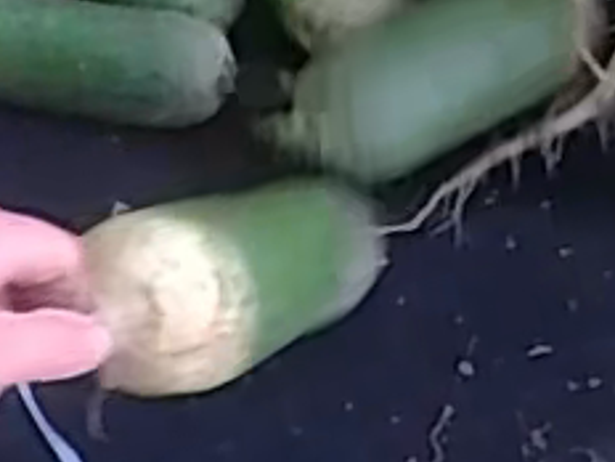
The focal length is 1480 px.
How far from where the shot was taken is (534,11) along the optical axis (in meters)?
0.62

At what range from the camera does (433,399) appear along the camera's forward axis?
59.7cm

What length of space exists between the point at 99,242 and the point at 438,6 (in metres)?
0.22

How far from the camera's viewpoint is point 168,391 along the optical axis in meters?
0.48

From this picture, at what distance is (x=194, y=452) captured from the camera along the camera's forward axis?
0.58 metres

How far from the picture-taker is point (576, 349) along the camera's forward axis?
61.0 centimetres

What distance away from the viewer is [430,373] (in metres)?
0.60

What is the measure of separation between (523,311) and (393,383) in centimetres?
6.4

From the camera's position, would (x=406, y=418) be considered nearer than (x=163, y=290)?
No

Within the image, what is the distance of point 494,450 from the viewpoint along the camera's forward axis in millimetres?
592

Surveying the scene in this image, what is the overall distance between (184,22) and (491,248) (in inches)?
6.33

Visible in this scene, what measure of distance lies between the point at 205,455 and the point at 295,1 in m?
0.21

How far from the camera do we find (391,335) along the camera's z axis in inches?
23.85

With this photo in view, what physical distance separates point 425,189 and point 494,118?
41 mm

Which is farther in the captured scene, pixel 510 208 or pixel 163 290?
pixel 510 208

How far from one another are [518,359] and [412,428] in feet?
0.18

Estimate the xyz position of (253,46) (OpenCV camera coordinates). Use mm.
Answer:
(-25, -85, 689)

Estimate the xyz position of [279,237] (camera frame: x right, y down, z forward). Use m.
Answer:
(-0.010, 0.002, 0.524)

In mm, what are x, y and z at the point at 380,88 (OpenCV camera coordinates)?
(29, -57, 600)

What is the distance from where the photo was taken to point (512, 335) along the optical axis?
2.008 feet
